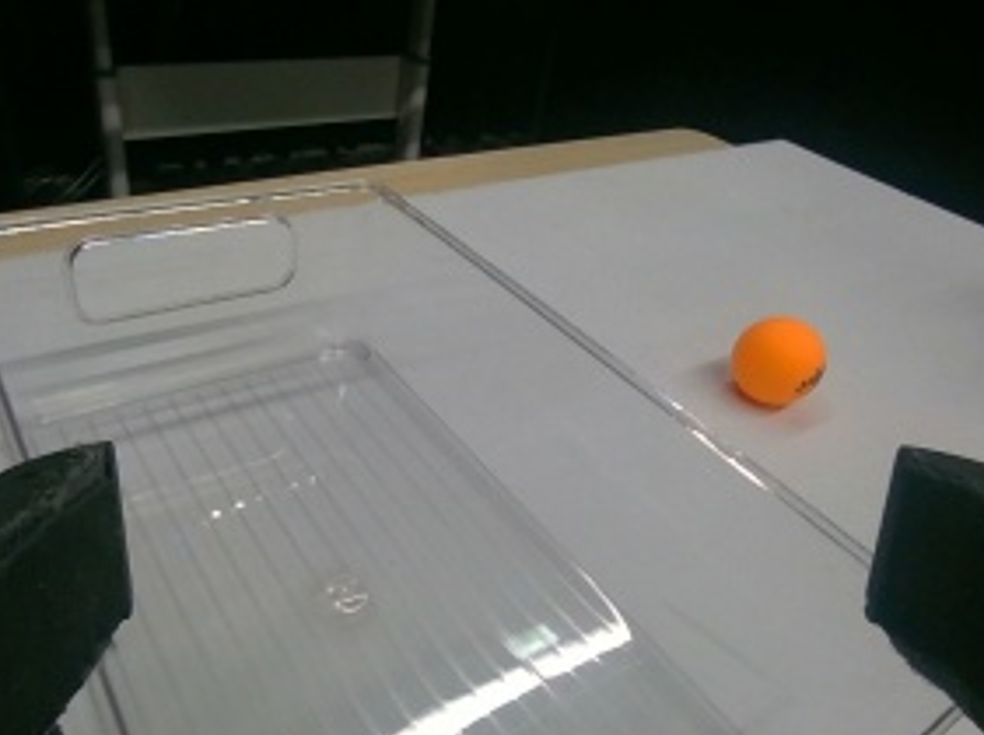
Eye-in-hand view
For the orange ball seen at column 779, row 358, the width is 0.04 m.
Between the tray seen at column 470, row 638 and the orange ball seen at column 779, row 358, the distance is 0.20 m.
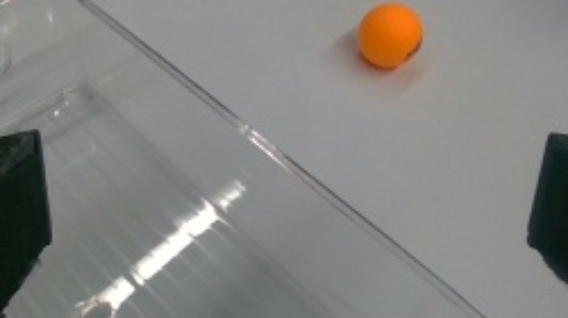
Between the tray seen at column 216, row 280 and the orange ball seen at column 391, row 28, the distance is 0.18 m.
